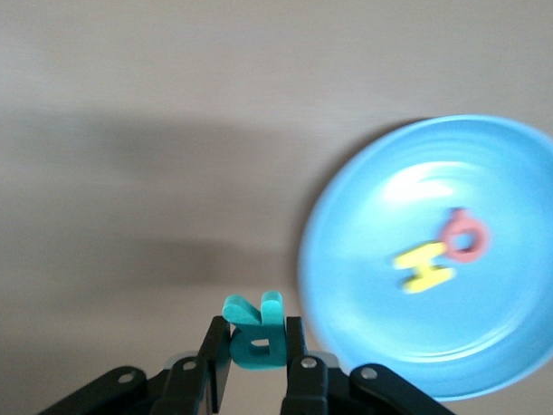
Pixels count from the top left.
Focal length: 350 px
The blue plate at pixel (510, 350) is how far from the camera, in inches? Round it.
Roughly 10 inches
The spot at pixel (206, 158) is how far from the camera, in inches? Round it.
Roughly 9 inches
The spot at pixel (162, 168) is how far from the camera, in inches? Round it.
Roughly 9 inches
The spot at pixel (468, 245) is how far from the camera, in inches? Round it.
Roughly 10 inches
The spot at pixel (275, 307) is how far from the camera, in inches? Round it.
Roughly 6 inches
